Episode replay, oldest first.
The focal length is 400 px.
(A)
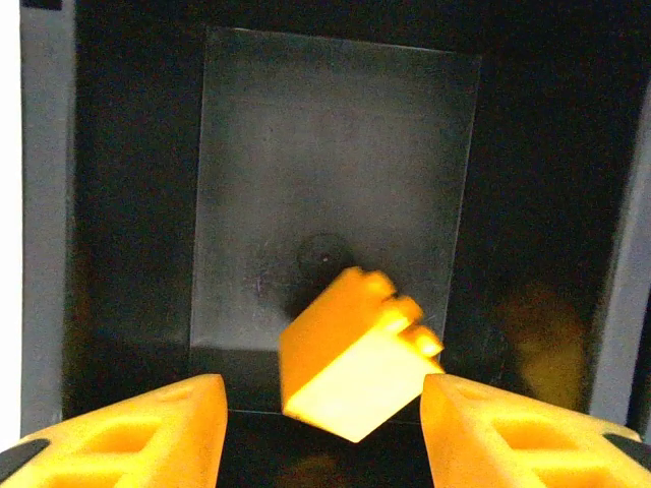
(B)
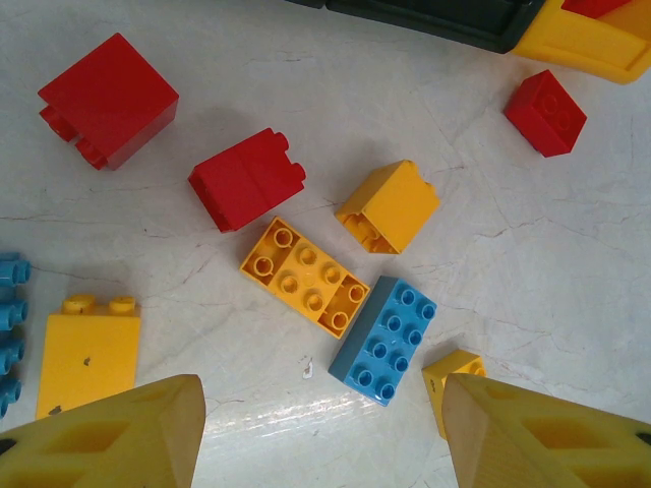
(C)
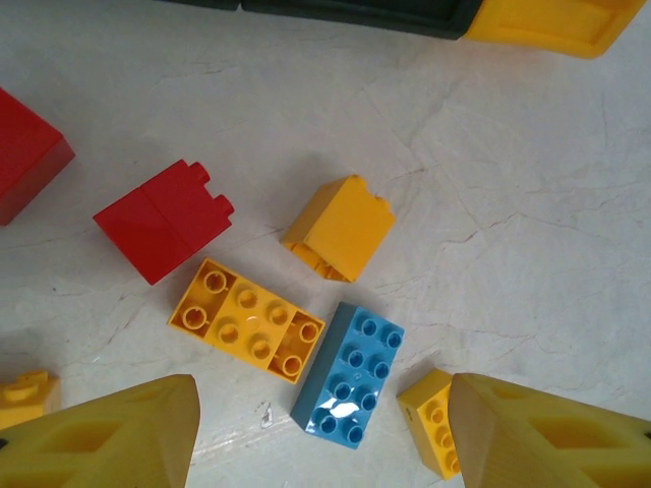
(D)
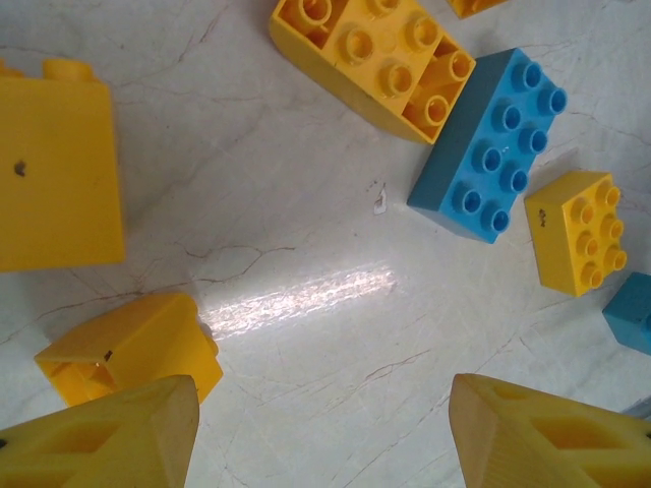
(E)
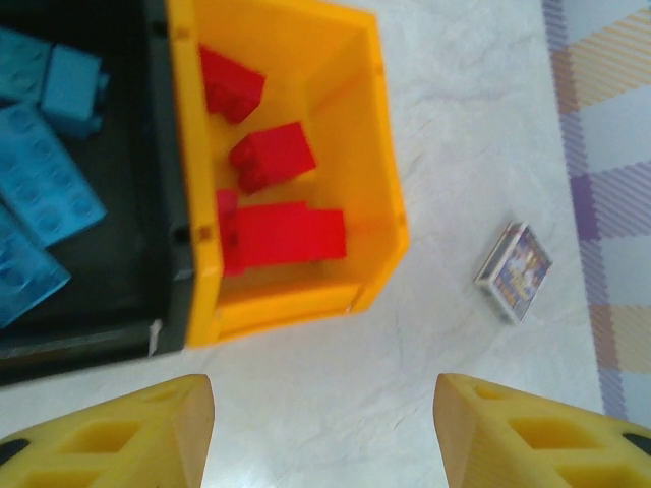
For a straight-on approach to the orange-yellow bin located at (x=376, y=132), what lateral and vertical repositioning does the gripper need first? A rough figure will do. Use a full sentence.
The sideways and vertical offset from the gripper's axis to the orange-yellow bin located at (x=376, y=132) is 3 centimetres right and 3 centimetres up.
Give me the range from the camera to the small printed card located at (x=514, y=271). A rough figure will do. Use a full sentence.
The estimated depth of the small printed card located at (x=514, y=271) from the camera is 37 centimetres.
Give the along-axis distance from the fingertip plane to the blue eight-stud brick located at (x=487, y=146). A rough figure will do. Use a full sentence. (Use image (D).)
The axial distance from the jaws to the blue eight-stud brick located at (x=487, y=146) is 7 centimetres.
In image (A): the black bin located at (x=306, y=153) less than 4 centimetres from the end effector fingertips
No.
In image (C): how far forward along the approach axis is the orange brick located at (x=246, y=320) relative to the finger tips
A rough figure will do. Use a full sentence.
Along where the gripper points, the separation between its tips and the orange brick located at (x=246, y=320) is 7 centimetres.
